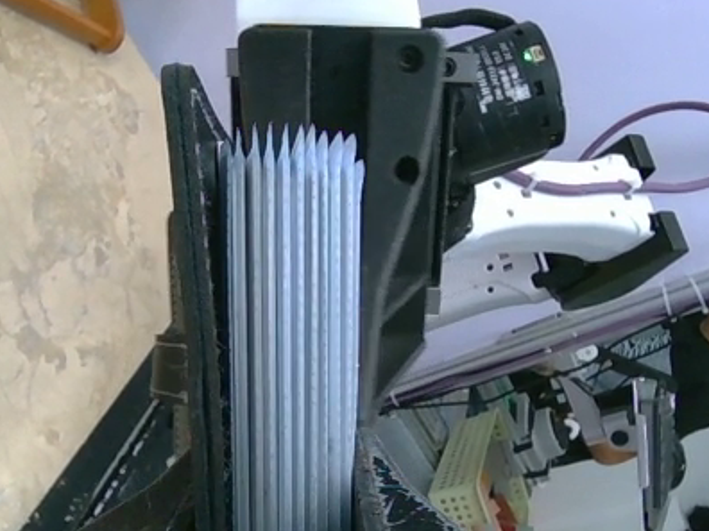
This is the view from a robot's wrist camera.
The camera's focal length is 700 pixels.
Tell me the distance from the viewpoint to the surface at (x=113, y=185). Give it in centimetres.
Around 68.8cm.
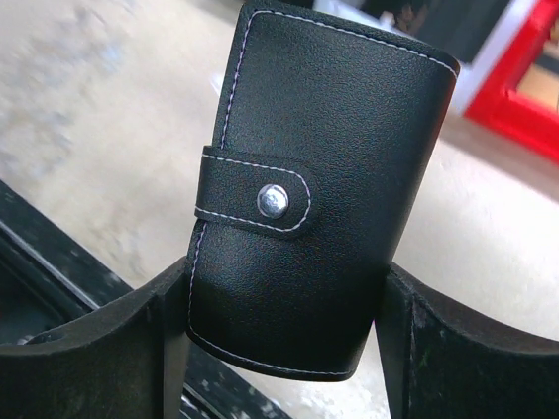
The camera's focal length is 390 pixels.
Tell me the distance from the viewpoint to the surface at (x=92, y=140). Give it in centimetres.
Around 34.4cm.
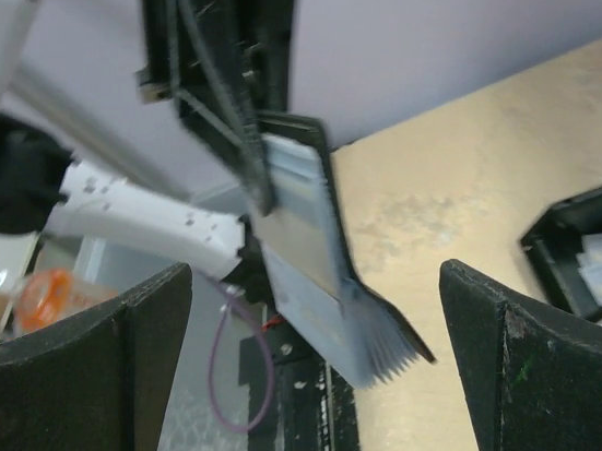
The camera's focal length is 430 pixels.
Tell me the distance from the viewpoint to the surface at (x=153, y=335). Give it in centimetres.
Around 11.7cm.
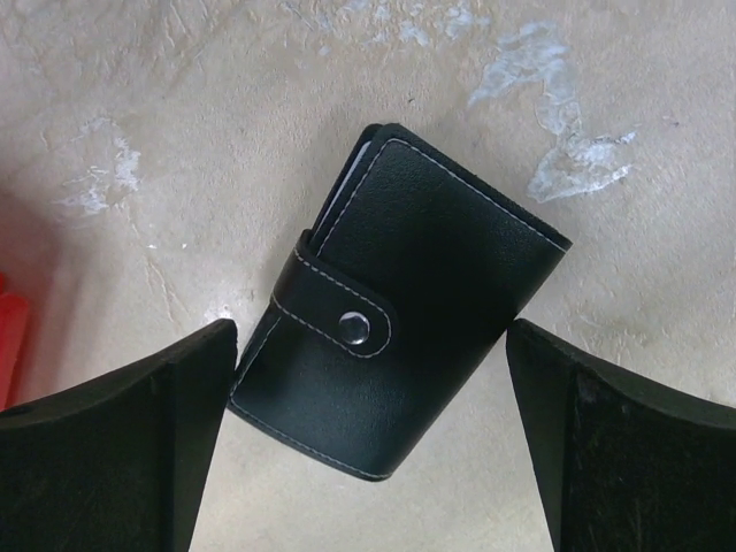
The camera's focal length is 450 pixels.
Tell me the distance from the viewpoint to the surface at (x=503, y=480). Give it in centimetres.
Around 19.3cm.
